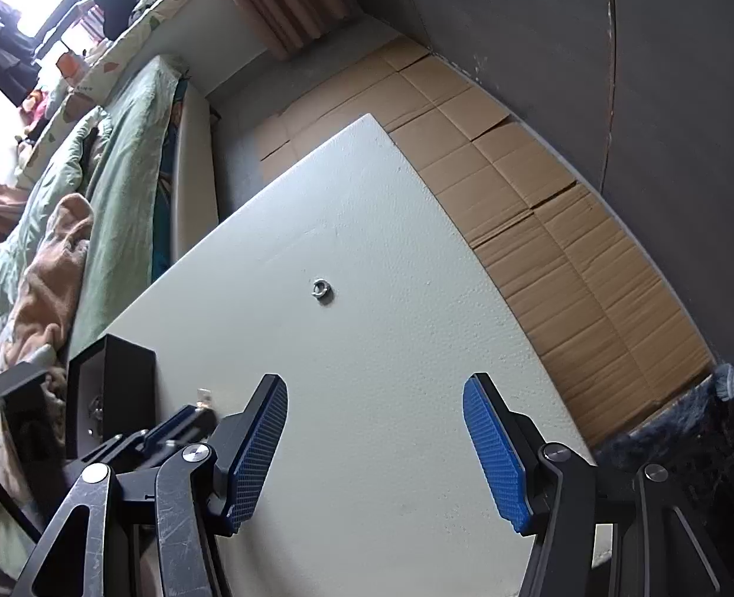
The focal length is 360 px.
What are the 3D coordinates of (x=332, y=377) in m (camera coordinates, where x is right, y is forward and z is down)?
(-0.021, 0.221, 0.049)

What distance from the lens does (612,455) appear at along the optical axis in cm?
43.8

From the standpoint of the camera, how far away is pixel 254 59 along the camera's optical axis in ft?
4.458

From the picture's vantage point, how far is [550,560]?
0.149ft

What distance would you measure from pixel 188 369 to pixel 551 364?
1.737 ft

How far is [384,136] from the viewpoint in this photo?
0.273 metres

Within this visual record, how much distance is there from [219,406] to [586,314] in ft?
1.864

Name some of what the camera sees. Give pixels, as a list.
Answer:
- ring (320, 289)

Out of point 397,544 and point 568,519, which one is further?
point 397,544

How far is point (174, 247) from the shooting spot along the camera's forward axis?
68.5cm

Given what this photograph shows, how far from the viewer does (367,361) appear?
0.214m

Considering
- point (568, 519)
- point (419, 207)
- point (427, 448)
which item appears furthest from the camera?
point (419, 207)

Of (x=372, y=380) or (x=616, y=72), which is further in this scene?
(x=616, y=72)

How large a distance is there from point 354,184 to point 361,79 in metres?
1.035

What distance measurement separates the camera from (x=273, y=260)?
0.923 feet

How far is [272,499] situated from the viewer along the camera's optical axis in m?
0.207

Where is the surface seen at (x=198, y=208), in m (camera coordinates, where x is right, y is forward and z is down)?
(-0.438, 0.852, -0.231)

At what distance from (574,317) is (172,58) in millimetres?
1697
